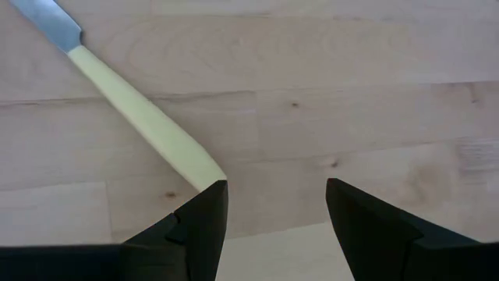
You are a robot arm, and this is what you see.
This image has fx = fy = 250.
Question: Give the along-axis distance from the fingertip plane to the pale yellow handle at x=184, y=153.
Answer: 35 millimetres

Question: how far left right up down to get on the pale yellow handle
Answer: 48 millimetres to the left, then 2 millimetres up

